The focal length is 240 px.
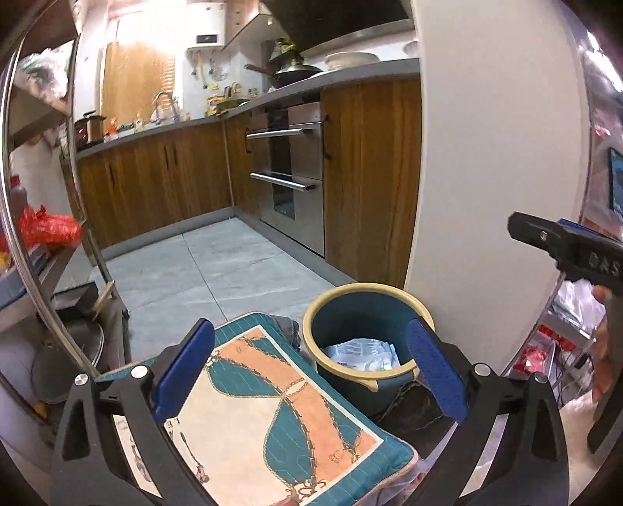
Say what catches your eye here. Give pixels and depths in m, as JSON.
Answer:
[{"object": "cushion", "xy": [272, 420], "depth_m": 0.304}]

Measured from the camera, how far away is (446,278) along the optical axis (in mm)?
427

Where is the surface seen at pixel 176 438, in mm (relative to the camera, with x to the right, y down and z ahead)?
(-209, 290, 254)

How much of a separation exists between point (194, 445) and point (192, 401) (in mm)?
86

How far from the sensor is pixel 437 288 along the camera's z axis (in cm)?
45.1

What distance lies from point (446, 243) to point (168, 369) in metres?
0.465

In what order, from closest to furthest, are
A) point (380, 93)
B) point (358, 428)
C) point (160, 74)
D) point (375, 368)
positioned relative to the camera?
point (358, 428), point (375, 368), point (380, 93), point (160, 74)

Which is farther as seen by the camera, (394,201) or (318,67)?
(318,67)

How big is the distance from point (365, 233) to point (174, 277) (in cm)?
94.9

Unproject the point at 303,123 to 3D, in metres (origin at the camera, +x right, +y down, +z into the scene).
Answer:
(-0.020, -0.487, 0.792)

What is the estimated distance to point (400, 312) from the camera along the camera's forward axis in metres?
0.518

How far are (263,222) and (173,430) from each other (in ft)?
3.998

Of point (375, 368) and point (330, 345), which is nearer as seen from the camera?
point (375, 368)

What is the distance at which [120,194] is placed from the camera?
1194mm

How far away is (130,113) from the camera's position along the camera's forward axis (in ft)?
4.405

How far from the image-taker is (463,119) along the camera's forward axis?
0.287 m

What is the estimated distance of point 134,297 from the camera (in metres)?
0.943

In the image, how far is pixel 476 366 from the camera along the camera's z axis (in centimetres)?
6.5
